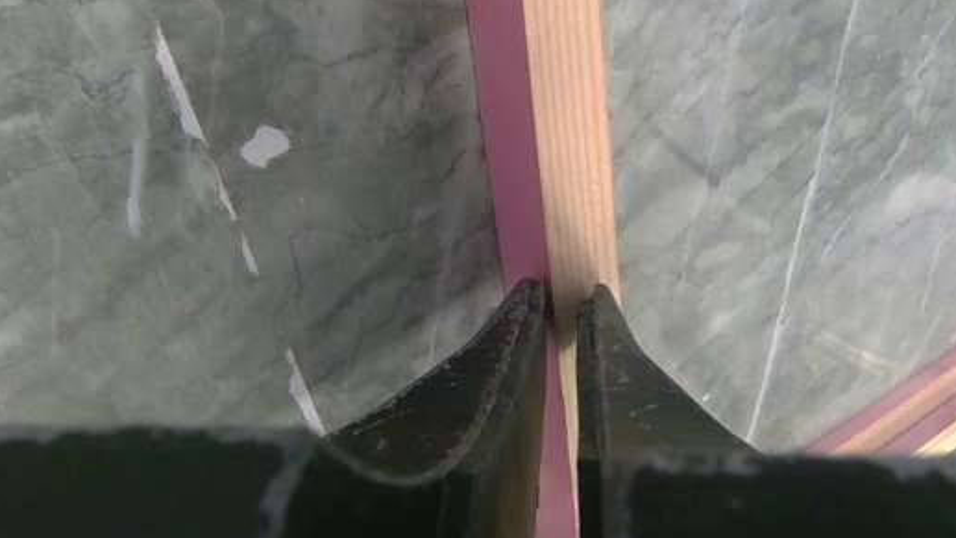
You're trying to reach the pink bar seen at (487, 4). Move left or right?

From what I can see, left.

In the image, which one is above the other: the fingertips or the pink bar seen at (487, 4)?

The pink bar seen at (487, 4) appears above the fingertips in the image.

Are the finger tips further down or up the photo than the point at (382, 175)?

In the photo, the finger tips appear further down.

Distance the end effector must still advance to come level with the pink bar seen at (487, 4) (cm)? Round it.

3cm in the pointing direction.

